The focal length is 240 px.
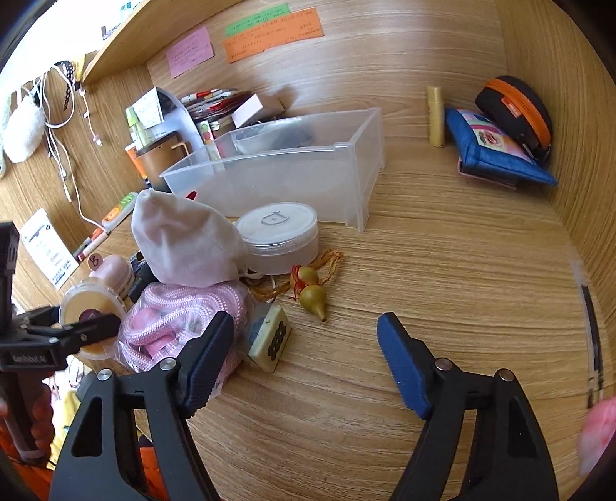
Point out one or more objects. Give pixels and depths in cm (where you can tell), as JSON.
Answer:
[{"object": "bagged pink rope", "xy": [181, 312]}, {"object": "small gourd charm", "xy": [311, 291], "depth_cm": 14.3}, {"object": "mahjong tile", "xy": [272, 337], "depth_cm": 12.1}]

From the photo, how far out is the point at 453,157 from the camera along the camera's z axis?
0.910ft

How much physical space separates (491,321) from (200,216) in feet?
0.613

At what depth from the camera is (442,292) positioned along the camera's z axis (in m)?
0.137

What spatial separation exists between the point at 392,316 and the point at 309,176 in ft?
0.418

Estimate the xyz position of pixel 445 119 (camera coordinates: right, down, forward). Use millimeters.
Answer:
(217, -210, 274)

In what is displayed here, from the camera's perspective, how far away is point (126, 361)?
4.78 inches

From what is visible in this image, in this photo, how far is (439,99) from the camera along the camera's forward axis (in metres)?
0.251

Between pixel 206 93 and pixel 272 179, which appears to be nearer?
pixel 272 179

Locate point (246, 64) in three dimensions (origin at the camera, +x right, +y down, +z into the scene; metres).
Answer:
(-0.115, -0.384, 0.353)

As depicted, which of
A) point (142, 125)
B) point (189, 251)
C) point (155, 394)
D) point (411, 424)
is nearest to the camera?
point (155, 394)

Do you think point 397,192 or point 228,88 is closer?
point 397,192

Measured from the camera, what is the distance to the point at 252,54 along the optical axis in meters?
0.334

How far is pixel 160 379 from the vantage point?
0.061 metres

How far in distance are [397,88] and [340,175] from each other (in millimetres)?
290

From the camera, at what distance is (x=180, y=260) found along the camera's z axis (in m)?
0.135

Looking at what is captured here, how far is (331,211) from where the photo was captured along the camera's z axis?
203 millimetres

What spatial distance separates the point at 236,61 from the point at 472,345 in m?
0.563
